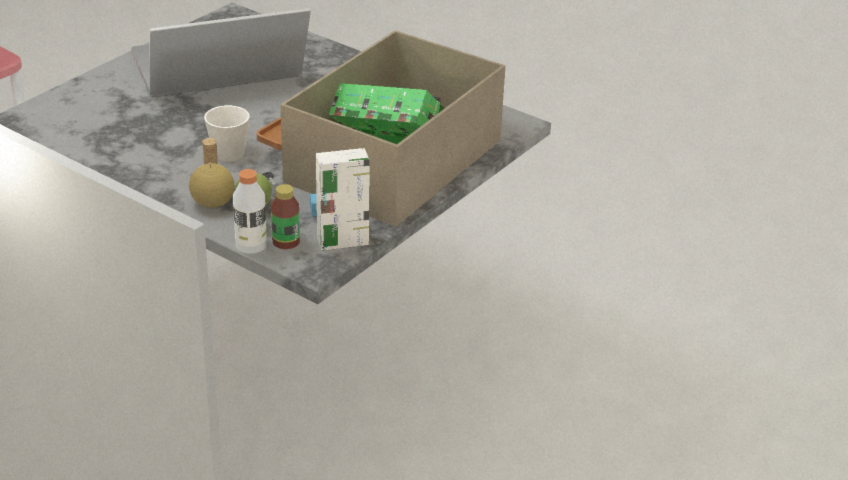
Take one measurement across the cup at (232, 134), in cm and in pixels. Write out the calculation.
Physical size ~ 7.1 cm
Opposite edges: (209, 134), (246, 134)
Apparent size = 246 - 209 = 37 px
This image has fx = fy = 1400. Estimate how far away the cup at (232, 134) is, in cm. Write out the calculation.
Distance from the camera = focal length * physical size / apparent size = 1400 * 7.1 / 37 = 268.6 cm
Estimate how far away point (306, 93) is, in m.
2.630
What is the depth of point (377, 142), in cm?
248.7
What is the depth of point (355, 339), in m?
3.432
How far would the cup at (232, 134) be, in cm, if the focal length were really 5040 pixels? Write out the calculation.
Distance from the camera = focal length * physical size / apparent size = 5040 * 7.1 / 37 = 967.1 cm
